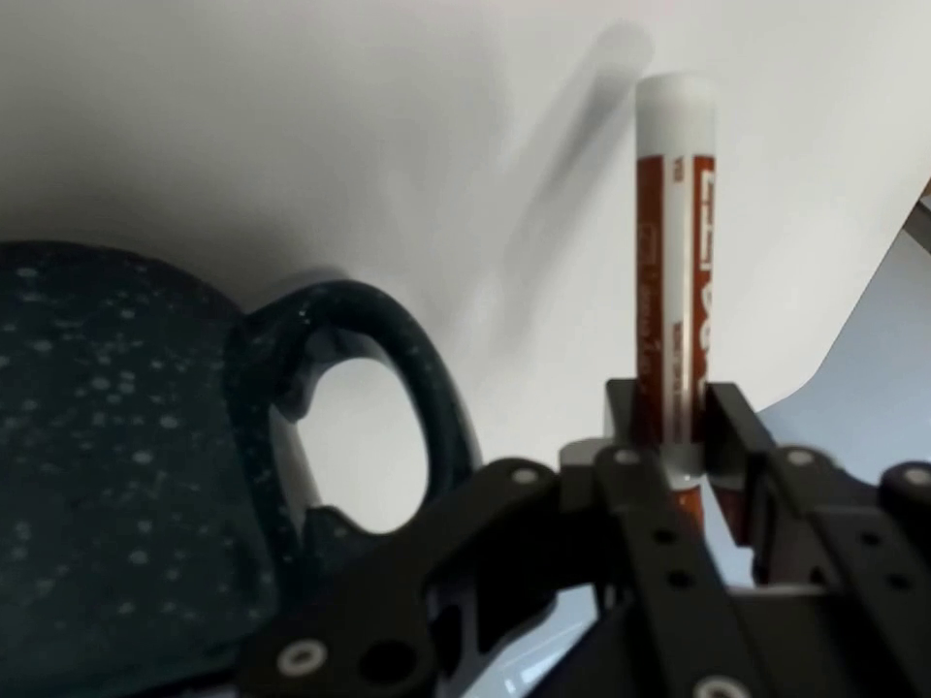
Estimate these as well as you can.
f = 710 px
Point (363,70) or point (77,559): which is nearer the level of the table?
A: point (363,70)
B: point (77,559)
A

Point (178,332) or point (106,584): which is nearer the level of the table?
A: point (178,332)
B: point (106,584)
A

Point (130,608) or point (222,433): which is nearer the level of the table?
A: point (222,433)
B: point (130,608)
A

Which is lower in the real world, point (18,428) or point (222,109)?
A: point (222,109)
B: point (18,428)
A

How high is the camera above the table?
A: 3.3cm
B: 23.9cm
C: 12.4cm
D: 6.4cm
C

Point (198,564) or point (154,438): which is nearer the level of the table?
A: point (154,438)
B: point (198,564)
A

